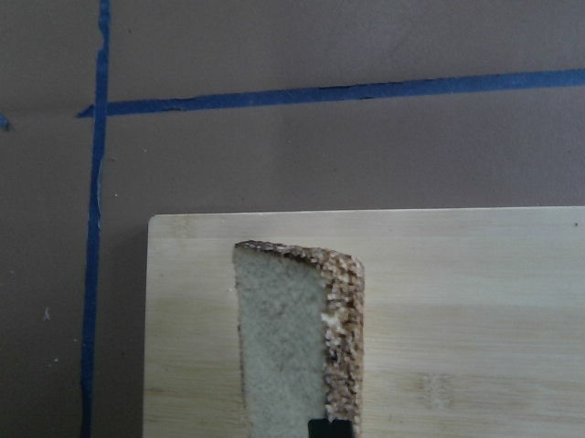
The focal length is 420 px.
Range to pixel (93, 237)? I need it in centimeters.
I'd say 30.3 cm.

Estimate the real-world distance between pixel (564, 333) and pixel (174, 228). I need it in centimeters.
~23.7 cm

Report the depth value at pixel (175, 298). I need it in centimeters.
27.0 cm from the camera.

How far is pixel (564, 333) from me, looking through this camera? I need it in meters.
Close to 0.229 m.

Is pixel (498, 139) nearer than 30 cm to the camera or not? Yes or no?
Yes

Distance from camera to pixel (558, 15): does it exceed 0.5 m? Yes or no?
No

